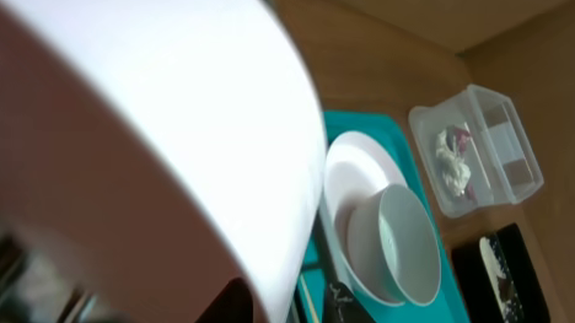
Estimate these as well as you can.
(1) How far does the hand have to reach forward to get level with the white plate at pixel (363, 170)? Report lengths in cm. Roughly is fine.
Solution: 34
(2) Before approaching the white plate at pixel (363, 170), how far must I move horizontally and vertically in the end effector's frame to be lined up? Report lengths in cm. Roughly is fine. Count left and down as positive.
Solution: (-9, 15)
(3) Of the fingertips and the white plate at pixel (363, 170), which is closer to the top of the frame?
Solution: the white plate at pixel (363, 170)
